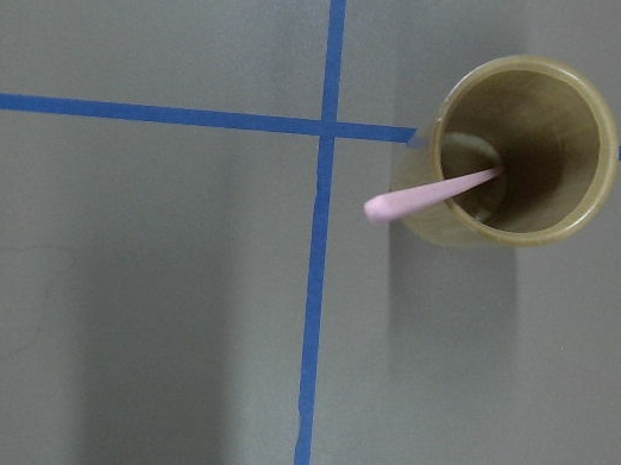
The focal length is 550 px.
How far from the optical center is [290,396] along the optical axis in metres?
0.353

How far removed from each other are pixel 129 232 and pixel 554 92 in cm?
26.0

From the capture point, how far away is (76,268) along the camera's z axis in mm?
355

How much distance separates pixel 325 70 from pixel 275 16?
48mm

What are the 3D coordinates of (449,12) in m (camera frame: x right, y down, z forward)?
(0.091, -0.145, 0.359)

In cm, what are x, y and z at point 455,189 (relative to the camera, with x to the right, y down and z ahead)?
(5.9, -1.7, 22.1)

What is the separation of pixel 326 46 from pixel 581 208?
0.199 metres

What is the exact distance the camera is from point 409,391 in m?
0.353

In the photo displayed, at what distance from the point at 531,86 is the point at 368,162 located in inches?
5.02

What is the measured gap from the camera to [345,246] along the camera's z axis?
13.99 inches

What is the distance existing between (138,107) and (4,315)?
15.6cm

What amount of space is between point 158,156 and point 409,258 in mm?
174

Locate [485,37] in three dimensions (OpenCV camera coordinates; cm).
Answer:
(11.6, -12.9, 35.9)

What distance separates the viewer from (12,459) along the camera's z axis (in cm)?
35.2

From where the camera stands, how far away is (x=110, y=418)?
0.352 metres

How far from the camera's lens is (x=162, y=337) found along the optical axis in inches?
13.93

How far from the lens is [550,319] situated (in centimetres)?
35.4

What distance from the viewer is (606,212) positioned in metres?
0.356
